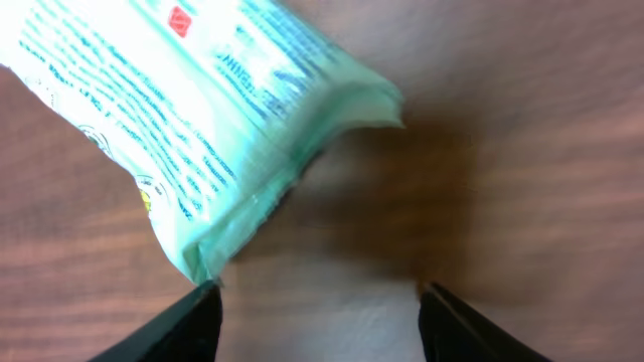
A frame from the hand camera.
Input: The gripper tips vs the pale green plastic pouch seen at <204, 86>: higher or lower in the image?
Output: In the image, the gripper tips appear lower than the pale green plastic pouch seen at <204, 86>.
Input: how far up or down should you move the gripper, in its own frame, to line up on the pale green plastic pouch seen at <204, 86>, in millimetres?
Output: The gripper's vertical error to the pale green plastic pouch seen at <204, 86>, expressed in its own frame, is 57 millimetres up.
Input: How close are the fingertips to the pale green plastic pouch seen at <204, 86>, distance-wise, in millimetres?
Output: Around 69 millimetres to the pale green plastic pouch seen at <204, 86>.
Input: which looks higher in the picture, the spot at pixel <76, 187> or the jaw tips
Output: The spot at pixel <76, 187> is higher in the picture.
